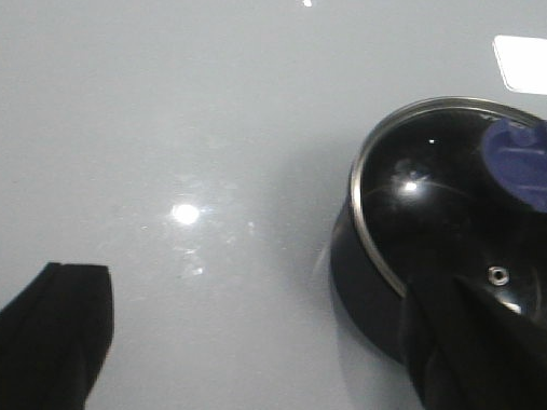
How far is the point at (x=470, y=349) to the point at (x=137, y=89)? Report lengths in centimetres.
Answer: roughly 41.6 cm
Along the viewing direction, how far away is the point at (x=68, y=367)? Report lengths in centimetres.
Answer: roughly 8.3 cm
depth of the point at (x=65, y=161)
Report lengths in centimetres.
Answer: roughly 40.9 cm
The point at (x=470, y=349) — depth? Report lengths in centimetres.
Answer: roughly 8.9 cm
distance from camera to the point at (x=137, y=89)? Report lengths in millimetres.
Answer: roughly 456 mm
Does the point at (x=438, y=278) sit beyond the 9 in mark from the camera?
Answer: no
